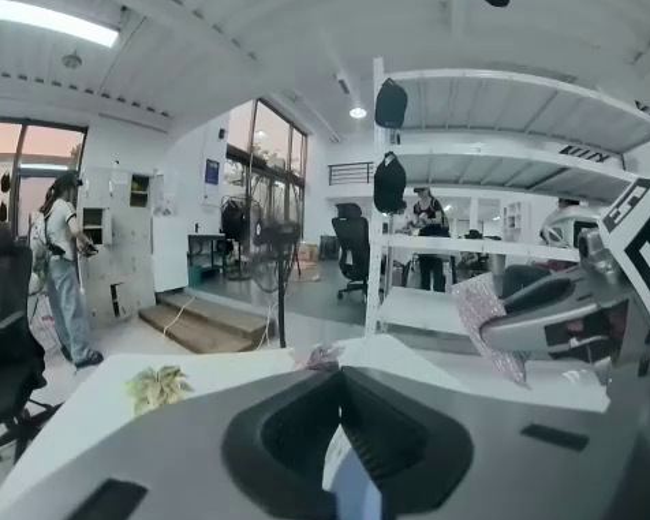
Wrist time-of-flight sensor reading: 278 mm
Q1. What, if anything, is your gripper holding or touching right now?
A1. The gripper doesn't appear to be holding anything.

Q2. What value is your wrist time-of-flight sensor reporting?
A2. The wrist time-of-flight sensor reports 278 mm.

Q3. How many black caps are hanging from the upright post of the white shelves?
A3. There are two black caps hanging from the post.

Q4. Is the separation between the spot @ [485, 318] and the camera under 250 millimetres? Reply YES or NO.
A4. YES

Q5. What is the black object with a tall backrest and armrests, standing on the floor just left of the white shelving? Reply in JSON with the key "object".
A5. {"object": "office chair"}

